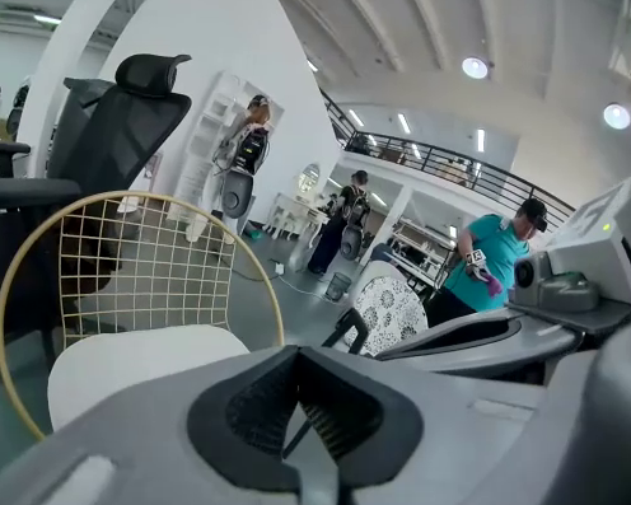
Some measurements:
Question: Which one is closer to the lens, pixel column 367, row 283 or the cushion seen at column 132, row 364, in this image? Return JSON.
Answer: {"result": "cushion seen at column 132, row 364"}

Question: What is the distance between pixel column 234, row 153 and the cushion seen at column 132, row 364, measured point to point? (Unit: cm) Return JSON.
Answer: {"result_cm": 160.8}

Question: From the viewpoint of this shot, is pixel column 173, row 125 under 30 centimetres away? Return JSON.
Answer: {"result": false}

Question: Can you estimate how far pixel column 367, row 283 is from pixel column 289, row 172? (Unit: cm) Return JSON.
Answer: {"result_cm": 269.2}

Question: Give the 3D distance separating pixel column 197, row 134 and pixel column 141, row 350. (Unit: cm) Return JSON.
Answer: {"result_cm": 239.3}

